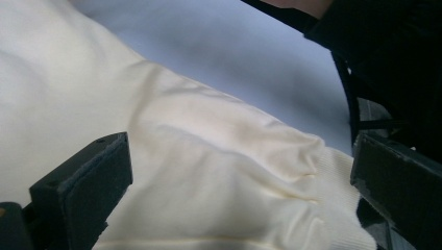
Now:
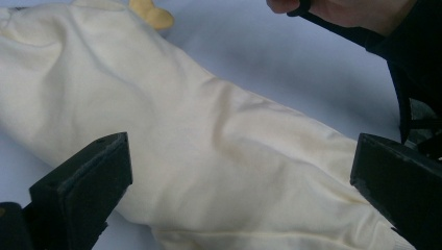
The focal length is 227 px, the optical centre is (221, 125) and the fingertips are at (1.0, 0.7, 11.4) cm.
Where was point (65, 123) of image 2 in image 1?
out of view
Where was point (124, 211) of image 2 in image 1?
out of view
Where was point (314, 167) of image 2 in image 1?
[248, 159]
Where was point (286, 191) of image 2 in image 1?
[203, 186]
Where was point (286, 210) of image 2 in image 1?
[199, 210]
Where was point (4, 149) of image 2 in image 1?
out of view
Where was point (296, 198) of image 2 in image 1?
[215, 194]
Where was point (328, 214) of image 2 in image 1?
[255, 212]
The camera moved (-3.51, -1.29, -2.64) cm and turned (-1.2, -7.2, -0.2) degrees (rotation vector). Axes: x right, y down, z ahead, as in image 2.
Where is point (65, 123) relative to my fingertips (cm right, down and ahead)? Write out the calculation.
In image 1: out of view, so can't triangulate
Depth: about 13.7 cm
Right of the camera = (x - centre x) * depth / focal length = (65 - 221) * 13.7 / 227 = -9.4 cm
Down from the camera = (y - centre y) * depth / focal length = (123 - 125) * 13.7 / 227 = -0.1 cm
From the fingertips = (right, down, depth) - fingertips = (-9.4, -0.1, 13.7) - (1.0, 0.7, 11.4) = (-10.4, -0.8, 2.3) cm
Would the fingertips close on that exact spot? no
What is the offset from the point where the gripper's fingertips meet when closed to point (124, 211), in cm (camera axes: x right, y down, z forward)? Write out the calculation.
In image 1: out of view, so can't triangulate
Depth: about 14.2 cm
Right of the camera = (x - centre x) * depth / focal length = (124 - 221) * 14.2 / 227 = -6.1 cm
Down from the camera = (y - centre y) * depth / focal length = (211 - 125) * 14.2 / 227 = 5.4 cm
From the fingertips = (right, down, depth) - fingertips = (-6.1, 5.4, 14.2) - (1.0, 0.7, 11.4) = (-7.1, 4.7, 2.8) cm
Would the fingertips close on that exact spot? no
